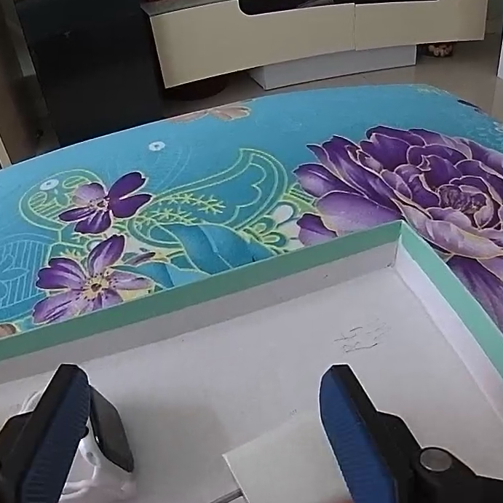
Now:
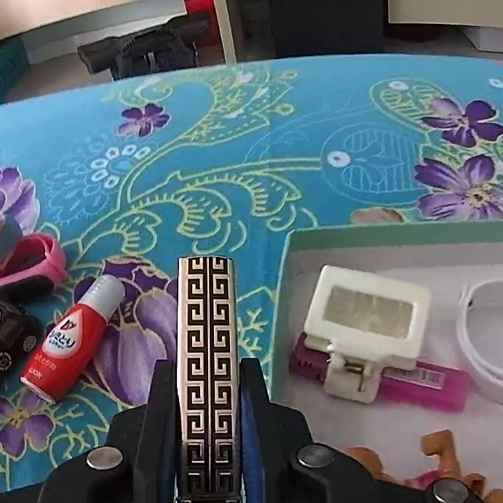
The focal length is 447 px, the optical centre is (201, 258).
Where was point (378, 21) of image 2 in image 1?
[153, 90]
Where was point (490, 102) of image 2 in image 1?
[142, 170]
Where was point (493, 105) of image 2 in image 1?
[144, 173]
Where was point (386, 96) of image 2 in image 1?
[34, 200]
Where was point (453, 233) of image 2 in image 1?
[24, 343]
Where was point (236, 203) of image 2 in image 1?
out of view
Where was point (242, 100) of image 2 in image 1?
out of view
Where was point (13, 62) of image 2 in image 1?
out of view
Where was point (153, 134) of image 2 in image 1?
out of view
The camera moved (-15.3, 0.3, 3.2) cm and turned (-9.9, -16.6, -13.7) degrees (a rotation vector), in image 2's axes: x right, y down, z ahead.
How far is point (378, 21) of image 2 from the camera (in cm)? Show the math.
Match in image 1: (153, 90)
Lens distortion: too large to triangulate
Depth by eye ≈ 104.0 cm
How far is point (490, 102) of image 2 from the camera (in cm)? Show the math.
Match in image 1: (142, 170)
Lens distortion: too large to triangulate
Depth by eye ≈ 27.8 cm
